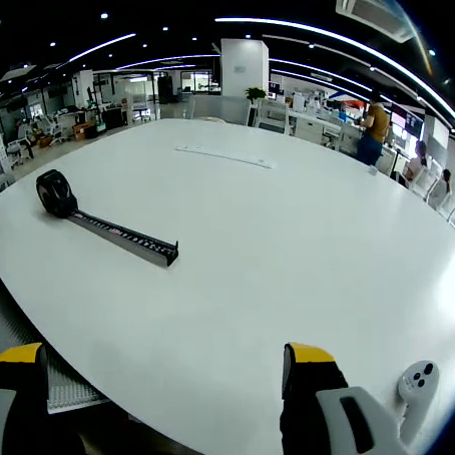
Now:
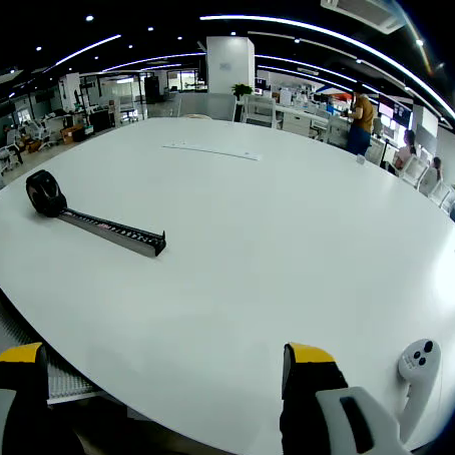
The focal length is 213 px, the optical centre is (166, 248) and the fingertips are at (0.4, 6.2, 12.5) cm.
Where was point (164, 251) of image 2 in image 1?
[176, 261]
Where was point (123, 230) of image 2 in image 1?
[135, 236]
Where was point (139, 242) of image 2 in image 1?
[151, 250]
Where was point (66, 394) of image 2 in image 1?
[72, 402]
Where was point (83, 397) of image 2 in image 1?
[89, 405]
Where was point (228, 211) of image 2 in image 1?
[239, 221]
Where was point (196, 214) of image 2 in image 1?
[209, 223]
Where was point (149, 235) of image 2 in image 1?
[162, 244]
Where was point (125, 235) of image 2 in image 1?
[137, 242]
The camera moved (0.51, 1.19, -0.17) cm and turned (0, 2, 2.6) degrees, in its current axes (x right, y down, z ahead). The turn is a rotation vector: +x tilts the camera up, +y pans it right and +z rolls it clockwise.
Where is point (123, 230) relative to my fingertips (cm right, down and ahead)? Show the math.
Same point in image 1: (135, 236)
Lens distortion: small
Without the rotation = (135, 236) rotated by (0, -2, -2.6) degrees = (127, 238)
Parallax in y = 238 − 230 = 8 px, too small to triangulate
Estimated depth ≈ 29.9 cm
Right of the camera = (x − centre x) × depth ÷ focal length = (123 − 166) × 29.9 ÷ 213 = -6.0 cm
Down from the camera = (y − centre y) × depth ÷ focal length = (230 − 248) × 29.9 ÷ 213 = -2.5 cm
Offset = (right, down, depth) − fingertips = (-6.0, -2.5, 29.9) − (0.4, 6.2, 12.5) = (-6.4, -8.7, 17.4) cm
If I closed now, would that point be between the fingertips? no
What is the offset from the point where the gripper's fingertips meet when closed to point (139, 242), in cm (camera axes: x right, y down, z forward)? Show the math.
Same point in image 1: (151, 250)
Lens distortion: small
Without the rotation = (151, 250) rotated by (0, -2, -2.6) degrees = (144, 251)
Parallax in y = 251 − 242 = 9 px, too small to triangulate
Estimated depth ≈ 27.3 cm
Right of the camera = (x − centre x) × depth ÷ focal length = (139 − 166) × 27.3 ÷ 213 = -3.5 cm
Down from the camera = (y − centre y) × depth ÷ focal length = (242 − 248) × 27.3 ÷ 213 = -0.8 cm
Offset = (right, down, depth) − fingertips = (-3.5, -0.8, 27.3) − (0.4, 6.2, 12.5) = (-3.9, -7.0, 14.8) cm
If I closed now, would that point be between the fingertips? no
